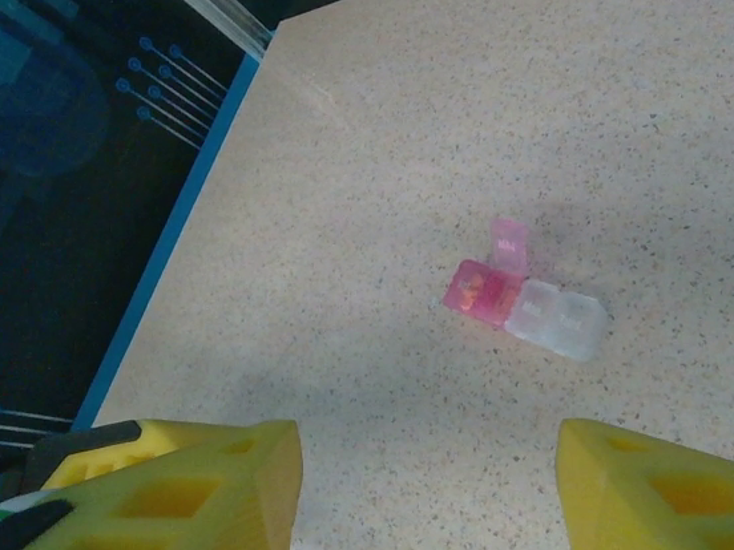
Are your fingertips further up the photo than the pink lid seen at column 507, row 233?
No.
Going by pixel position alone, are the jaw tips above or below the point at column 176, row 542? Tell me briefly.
The jaw tips appear above the point at column 176, row 542 in the photo.
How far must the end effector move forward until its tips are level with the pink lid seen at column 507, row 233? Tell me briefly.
Looks like 25.9 centimeters.
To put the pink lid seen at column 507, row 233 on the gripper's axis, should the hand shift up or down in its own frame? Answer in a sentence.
In the gripper frame, the vertical direction toward the pink lid seen at column 507, row 233 is down.
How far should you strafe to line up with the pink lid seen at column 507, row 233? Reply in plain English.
For the pink lid seen at column 507, row 233: 5.8 centimeters to the right.
